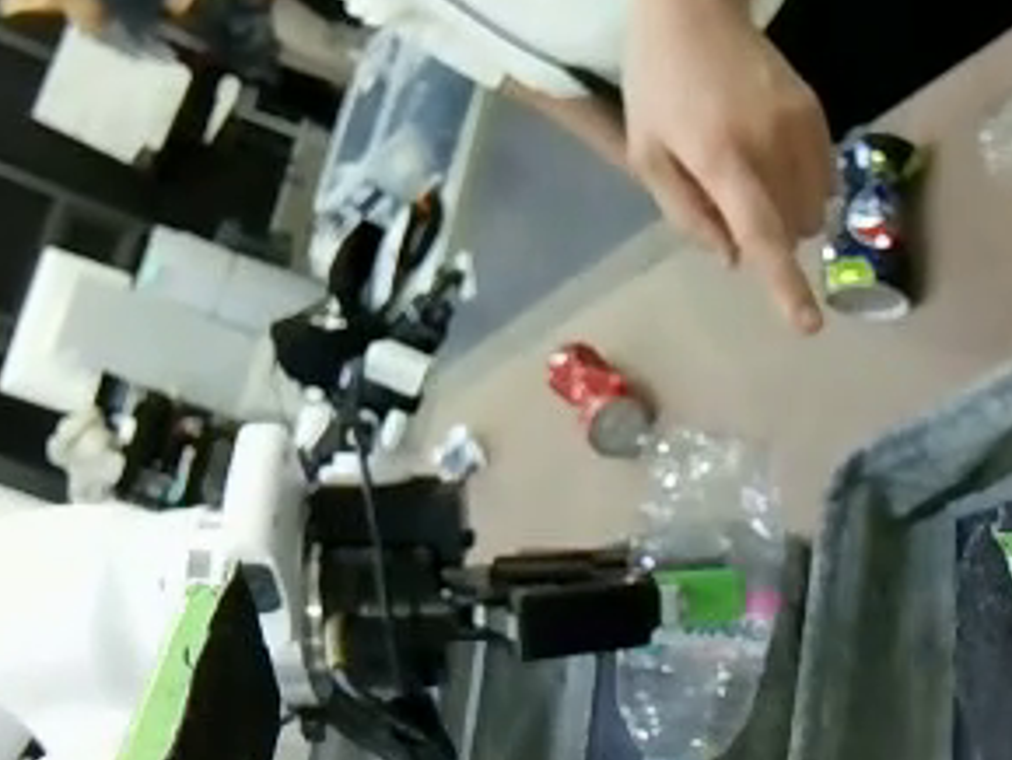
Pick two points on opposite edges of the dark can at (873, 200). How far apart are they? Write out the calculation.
Physical span ≈ 11.4 cm
Endpoints: (870, 317), (876, 131)
Span in the image = √((876 − 870)² + (317 − 131)²) = 186 px
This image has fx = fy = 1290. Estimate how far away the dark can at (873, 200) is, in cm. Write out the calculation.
Distance = focal length × physical span / span in the image = 1290 × 11.4 / 186 = 79.1 cm
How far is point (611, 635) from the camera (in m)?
0.50
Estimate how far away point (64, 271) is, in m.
4.41
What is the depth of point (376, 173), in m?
2.12
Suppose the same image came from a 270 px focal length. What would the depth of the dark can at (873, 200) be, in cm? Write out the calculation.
Distance = focal length × physical span / span in the image = 270 × 11.4 / 186 = 16.5 cm
